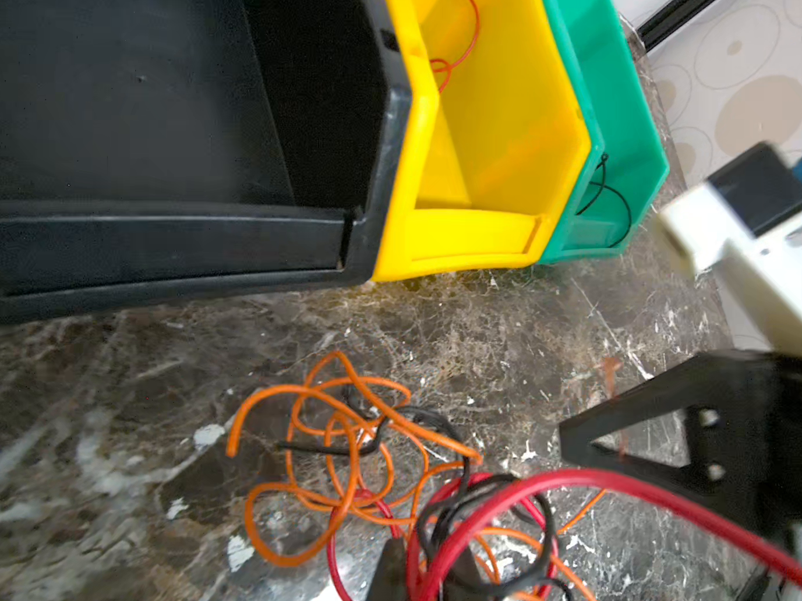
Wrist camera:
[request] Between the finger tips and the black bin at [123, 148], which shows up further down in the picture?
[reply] the finger tips
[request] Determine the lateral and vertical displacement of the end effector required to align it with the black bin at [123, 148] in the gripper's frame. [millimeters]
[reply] left 105 / up 82
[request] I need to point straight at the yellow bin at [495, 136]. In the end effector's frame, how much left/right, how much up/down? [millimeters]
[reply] right 47 / up 84
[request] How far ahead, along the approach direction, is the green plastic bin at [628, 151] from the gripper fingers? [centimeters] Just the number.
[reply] 25.8
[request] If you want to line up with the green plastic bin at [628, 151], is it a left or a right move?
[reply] right
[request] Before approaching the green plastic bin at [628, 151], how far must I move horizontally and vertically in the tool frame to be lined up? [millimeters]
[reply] right 157 / up 74
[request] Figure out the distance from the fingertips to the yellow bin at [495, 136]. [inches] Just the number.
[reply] 8.7
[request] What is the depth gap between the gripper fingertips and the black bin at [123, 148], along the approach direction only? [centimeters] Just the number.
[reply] 9.4
